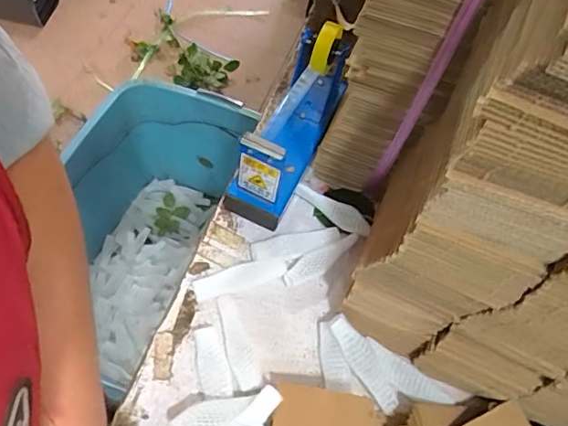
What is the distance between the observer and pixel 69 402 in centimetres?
29.4

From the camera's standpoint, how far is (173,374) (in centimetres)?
46.1

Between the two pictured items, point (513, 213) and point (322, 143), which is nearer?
point (513, 213)

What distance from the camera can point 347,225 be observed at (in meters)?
0.538

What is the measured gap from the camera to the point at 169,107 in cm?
127.9

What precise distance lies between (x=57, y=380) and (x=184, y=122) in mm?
1070

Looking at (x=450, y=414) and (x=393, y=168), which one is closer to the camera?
(x=450, y=414)

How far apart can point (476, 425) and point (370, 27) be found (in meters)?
0.326

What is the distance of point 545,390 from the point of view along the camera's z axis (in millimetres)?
425

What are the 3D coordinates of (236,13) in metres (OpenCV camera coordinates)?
(-0.192, -0.816, 2.075)

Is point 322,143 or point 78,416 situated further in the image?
point 322,143

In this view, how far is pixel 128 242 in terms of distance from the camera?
4.455 feet

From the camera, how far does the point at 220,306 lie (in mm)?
492

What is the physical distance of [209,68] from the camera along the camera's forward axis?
176.8cm

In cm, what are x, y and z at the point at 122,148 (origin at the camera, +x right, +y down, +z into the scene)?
(-45.3, -18.0, 143.3)

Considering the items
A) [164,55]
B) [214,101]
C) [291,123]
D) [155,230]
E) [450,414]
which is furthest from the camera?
[164,55]

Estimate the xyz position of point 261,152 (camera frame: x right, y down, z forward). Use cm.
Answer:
(-2.0, -5.3, 44.9)

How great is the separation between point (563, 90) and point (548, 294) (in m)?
0.142

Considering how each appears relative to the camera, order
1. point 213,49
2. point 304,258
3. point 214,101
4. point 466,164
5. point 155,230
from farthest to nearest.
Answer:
point 213,49 → point 155,230 → point 214,101 → point 304,258 → point 466,164

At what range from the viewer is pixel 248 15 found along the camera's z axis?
2037mm

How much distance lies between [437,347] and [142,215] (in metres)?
1.105

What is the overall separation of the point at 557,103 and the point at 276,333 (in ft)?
1.061

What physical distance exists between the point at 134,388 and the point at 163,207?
1.009 meters
